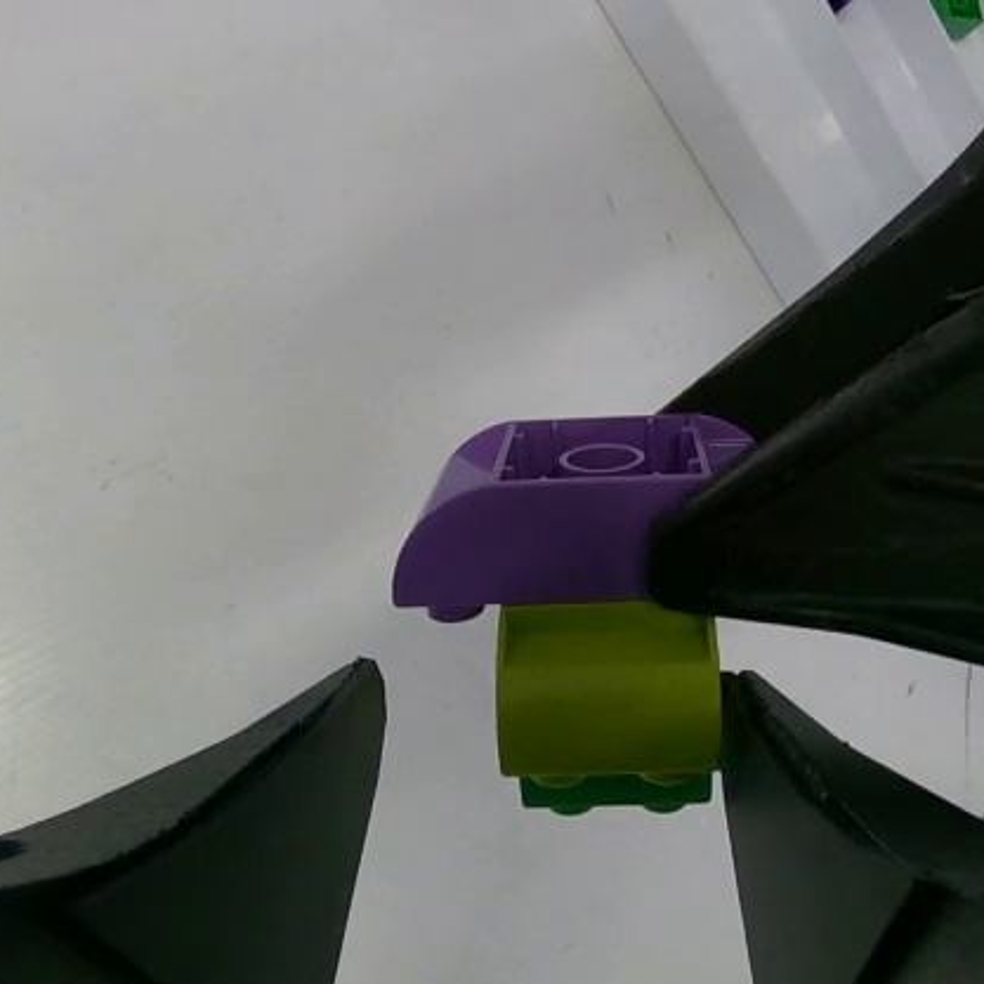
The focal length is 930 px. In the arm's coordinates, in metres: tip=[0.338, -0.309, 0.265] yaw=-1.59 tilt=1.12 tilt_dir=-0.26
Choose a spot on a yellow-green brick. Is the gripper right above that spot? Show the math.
Yellow-green brick: pixel (607, 685)
Spot straight below the gripper: (547, 681)
Offset right in the image ≈ 0.001 m
Offset up in the image ≈ -0.002 m
Image right, in the arm's axes = (cos(yaw), sin(yaw)) = (cos(-1.59), sin(-1.59)) = (-0.019, -1.000)
Image up, in the arm's axes = (-sin(yaw), cos(yaw)) = (1.000, -0.019)
Move = offset right · image right + offset up · image up = 0.001 · (-0.019, -1.000) + (-0.002) · (1.000, -0.019) = (-0.002, -0.001) m
Goal = tip + move = (0.338, -0.309) + (-0.002, -0.001) = (0.336, -0.310) m
Distance to move = √((-0.002)² + (-0.001)²) = 0.002 m
Lined up (within 0.02 m)? 0.002 < 0.02, so yes
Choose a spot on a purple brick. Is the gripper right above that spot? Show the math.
Purple brick: pixel (541, 508)
Spot straight below the gripper: (547, 681)
Offset right in the image ≈ -0.011 m
Offset up in the image ≈ 0.022 m
Image right, in the arm's axes = (cos(yaw), sin(yaw)) = (cos(-1.59), sin(-1.59)) = (-0.019, -1.000)
Image up, in the arm's axes = (-sin(yaw), cos(yaw)) = (1.000, -0.019)
Move = offset right · image right + offset up · image up = -0.011 · (-0.019, -1.000) + 0.022 · (1.000, -0.019) = (0.022, 0.011) m
Goal = tip + move = (0.338, -0.309) + (0.022, 0.011) = (0.360, -0.298) m
Distance to move = √(0.022² + 0.011²) = 0.025 m
Lined up (within 0.02 m)? 0.025 ≥ 0.02, so no
